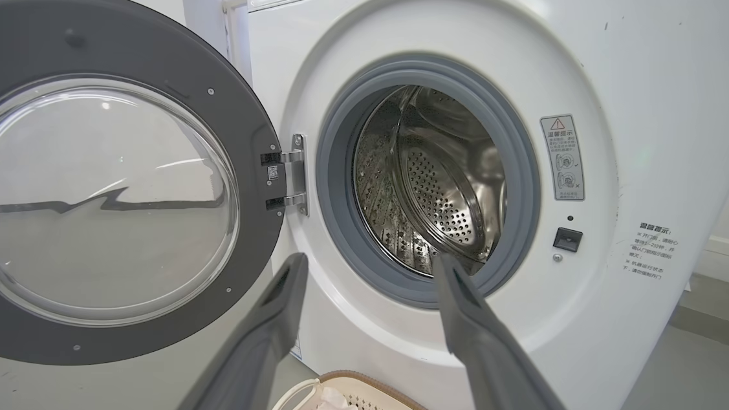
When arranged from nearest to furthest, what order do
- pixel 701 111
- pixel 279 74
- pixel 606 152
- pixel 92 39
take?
pixel 701 111, pixel 606 152, pixel 92 39, pixel 279 74

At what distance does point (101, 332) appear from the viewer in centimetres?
41.7

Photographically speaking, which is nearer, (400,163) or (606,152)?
(606,152)

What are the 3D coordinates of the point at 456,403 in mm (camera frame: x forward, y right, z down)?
(453, 139, 300)

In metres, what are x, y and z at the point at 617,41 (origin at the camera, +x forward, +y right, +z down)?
(0.266, 0.205, -0.133)

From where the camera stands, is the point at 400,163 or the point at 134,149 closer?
the point at 134,149

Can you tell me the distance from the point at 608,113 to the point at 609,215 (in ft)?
0.308

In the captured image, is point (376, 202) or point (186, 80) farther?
point (376, 202)

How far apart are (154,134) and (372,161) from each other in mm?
498

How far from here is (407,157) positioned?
874 mm

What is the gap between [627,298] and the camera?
0.294 metres

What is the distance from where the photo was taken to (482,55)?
0.350 meters

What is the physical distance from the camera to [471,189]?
78.4 cm

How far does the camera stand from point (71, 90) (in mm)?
351

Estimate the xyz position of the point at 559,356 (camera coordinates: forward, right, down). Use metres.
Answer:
(0.343, 0.221, 0.170)

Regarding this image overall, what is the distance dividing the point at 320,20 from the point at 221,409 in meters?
0.494

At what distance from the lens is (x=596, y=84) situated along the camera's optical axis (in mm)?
280

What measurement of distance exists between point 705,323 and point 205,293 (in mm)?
1353

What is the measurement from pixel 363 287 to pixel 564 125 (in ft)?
1.243

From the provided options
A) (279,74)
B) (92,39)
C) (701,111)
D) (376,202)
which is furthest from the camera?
(376,202)

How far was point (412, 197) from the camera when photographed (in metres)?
0.892

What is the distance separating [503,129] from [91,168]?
1.549 ft

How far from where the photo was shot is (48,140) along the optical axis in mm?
340
